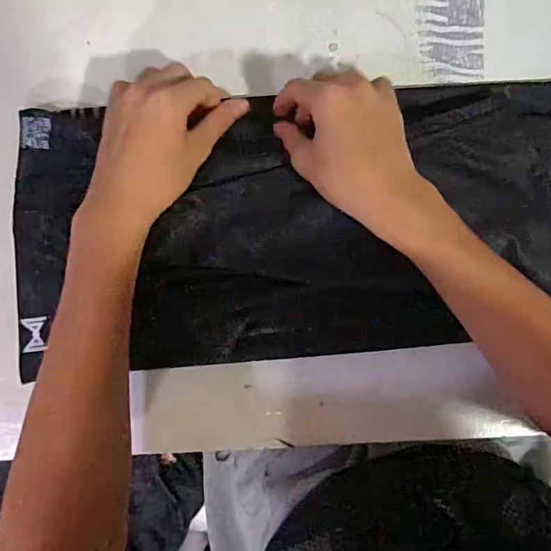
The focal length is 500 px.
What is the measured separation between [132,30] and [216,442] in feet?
1.145

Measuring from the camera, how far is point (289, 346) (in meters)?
0.403

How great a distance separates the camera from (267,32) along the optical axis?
414mm

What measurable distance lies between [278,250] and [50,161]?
195 millimetres

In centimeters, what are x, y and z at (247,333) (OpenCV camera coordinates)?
(-2.2, 4.5, 40.6)

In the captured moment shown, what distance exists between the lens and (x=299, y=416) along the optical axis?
419mm

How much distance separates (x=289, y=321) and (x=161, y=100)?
191mm

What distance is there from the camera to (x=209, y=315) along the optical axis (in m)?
0.403

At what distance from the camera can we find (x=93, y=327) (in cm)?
32.9

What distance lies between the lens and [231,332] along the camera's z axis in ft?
1.330

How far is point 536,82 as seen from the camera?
396 mm

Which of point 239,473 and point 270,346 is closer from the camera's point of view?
point 270,346

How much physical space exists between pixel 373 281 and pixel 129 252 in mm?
179

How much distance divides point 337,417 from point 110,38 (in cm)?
37.1

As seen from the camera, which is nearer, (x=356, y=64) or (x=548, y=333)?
(x=548, y=333)

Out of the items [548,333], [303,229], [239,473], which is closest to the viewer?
[548,333]

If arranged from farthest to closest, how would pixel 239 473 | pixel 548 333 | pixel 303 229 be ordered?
1. pixel 239 473
2. pixel 303 229
3. pixel 548 333

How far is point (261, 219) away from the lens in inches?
15.55

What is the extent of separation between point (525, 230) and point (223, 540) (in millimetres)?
415

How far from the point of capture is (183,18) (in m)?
0.415

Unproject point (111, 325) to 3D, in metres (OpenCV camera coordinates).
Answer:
(-0.105, 0.031, 0.338)

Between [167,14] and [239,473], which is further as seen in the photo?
[239,473]

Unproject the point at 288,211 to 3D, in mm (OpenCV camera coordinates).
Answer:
(11, -52, 391)
